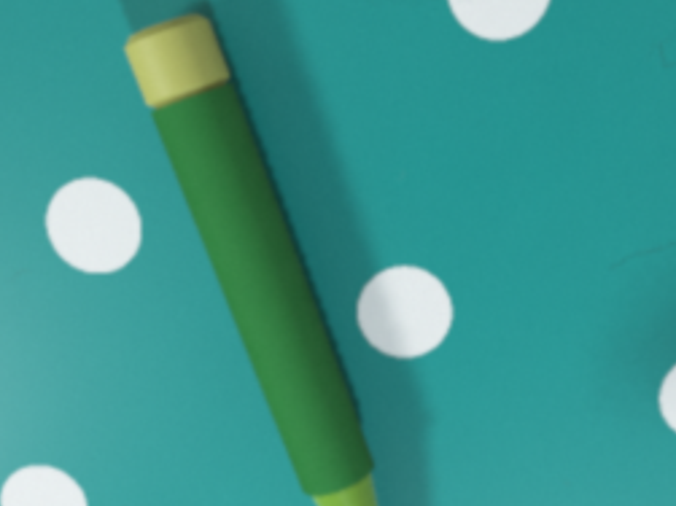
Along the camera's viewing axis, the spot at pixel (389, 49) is 12.7 cm out.
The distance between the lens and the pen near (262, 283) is 12.4 cm.
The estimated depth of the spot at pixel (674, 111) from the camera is 12.5 cm.
